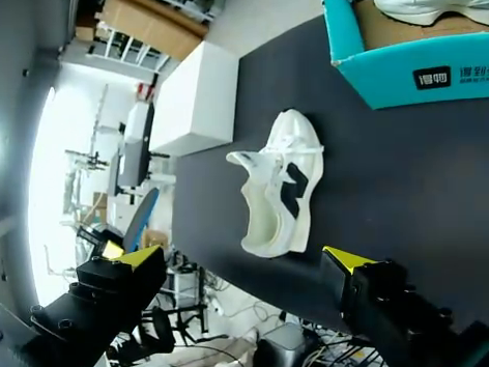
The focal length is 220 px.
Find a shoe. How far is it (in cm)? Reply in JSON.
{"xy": [279, 194], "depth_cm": 36.2}
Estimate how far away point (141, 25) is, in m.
2.563
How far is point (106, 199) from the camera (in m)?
3.654
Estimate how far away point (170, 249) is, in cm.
242.7
